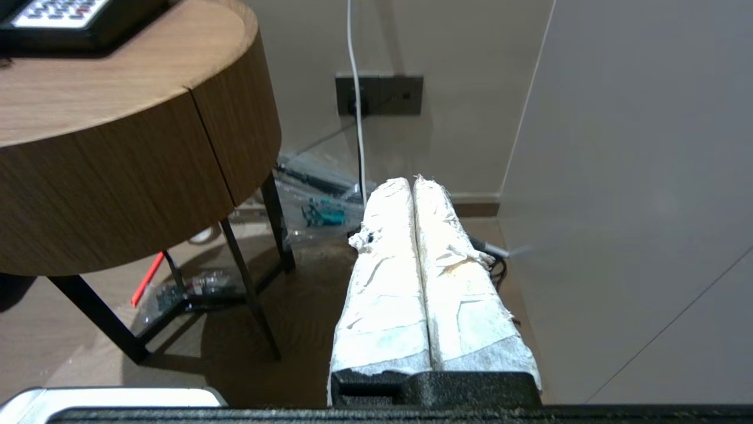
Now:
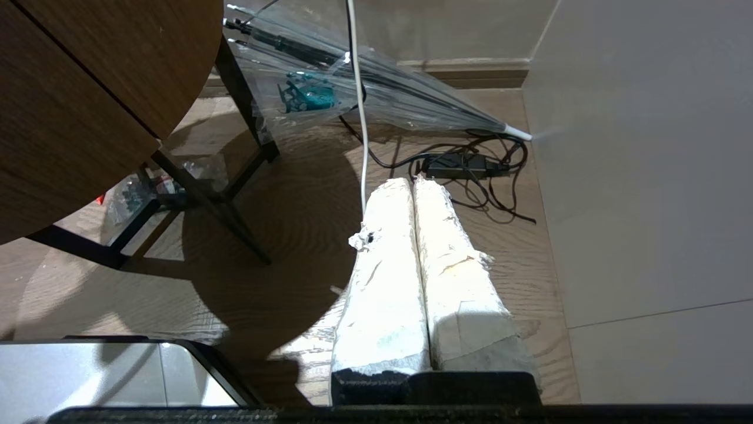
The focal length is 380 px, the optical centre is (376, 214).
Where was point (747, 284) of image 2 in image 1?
[663, 314]
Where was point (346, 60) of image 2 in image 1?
[355, 190]
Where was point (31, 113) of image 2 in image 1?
[181, 171]
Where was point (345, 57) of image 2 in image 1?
[354, 188]
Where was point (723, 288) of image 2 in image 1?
[652, 325]
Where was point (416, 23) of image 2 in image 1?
[408, 166]
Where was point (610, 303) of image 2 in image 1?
[590, 378]
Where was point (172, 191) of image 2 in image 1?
[200, 294]
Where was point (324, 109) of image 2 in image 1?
[336, 225]
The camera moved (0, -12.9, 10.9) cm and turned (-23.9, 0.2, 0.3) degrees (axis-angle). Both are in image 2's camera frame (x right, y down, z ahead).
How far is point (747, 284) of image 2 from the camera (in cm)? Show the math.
Match in image 1: (663, 314)
Lens distortion: too large to triangulate
Depth by eye: about 32.1 cm
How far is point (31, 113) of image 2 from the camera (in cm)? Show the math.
Match in image 1: (181, 171)
Lens distortion: small
Corrected for the turn = (181, 171) rotated by (23.9, -0.2, -0.3) degrees = (149, -8)
Parallax in y = -8 - 113 = -121 px
Pixels from centre = -8 - 214 = -222 px
Depth = (focal length * move down - pixels from centre * move ahead) / parallax = (380 * (-12.9) - (-222) * 10.9) / (-121) = (-4902 - (-2419.8)) / (-121) = -2482.2 / (-121) = 20.5 cm
